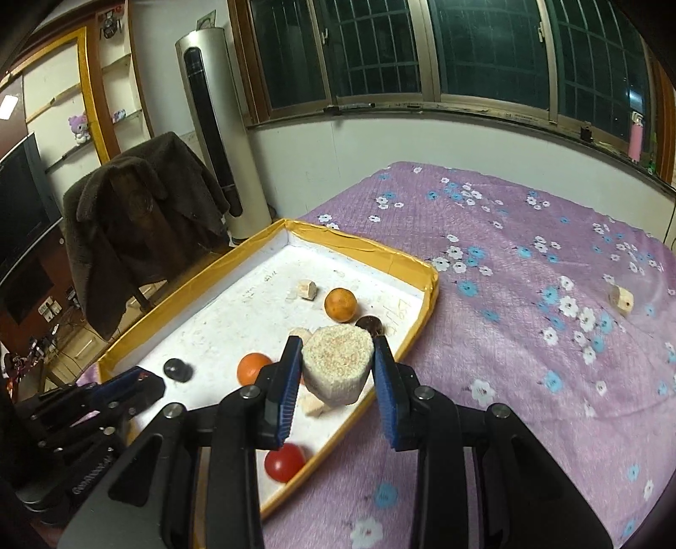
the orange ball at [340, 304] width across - 3.0 cm
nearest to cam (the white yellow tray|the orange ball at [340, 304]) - the orange ball
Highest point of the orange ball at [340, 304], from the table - 3.3 cm
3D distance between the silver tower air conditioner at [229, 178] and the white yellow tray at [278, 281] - 155.9 cm
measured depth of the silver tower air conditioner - 155.4 cm
